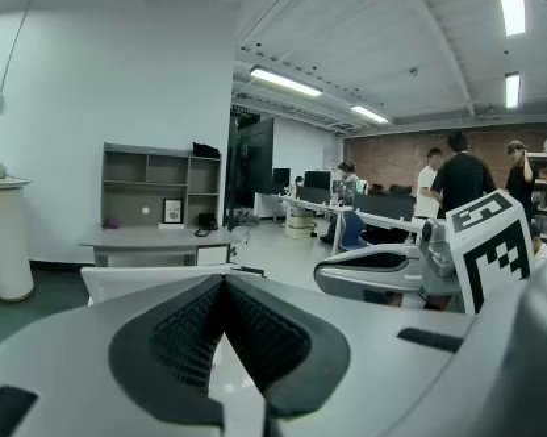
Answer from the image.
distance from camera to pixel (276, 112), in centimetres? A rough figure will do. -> 418
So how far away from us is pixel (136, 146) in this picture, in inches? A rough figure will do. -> 45
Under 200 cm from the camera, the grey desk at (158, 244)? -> yes
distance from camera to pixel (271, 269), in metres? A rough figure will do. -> 2.60
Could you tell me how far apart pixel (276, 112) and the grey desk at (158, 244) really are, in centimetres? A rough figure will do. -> 413
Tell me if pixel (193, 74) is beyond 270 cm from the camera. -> no
